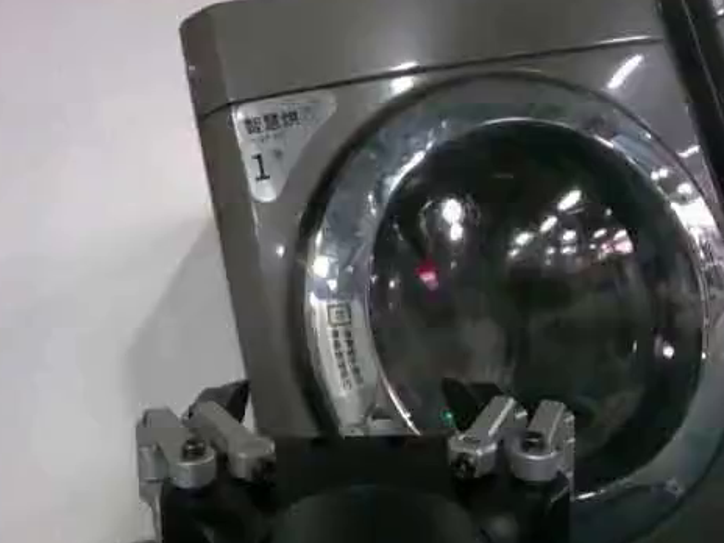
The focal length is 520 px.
Prompt: Let me know whether pixel [621, 280] is farther from the camera than 100 cm. Write 1 for yes and 0 for no.
Response: 0

Prompt: I'm trying to tell which is farther from the camera, pixel [615, 436] or pixel [80, 230].
Response: pixel [80, 230]

Prompt: distance from camera to pixel [447, 103]?
Response: approx. 63.2 cm

Prompt: How far is pixel [186, 195] from where the picture was taken?
Response: approx. 140.4 cm

Prompt: What is the depth value of pixel [484, 278]?
Response: approx. 67.6 cm

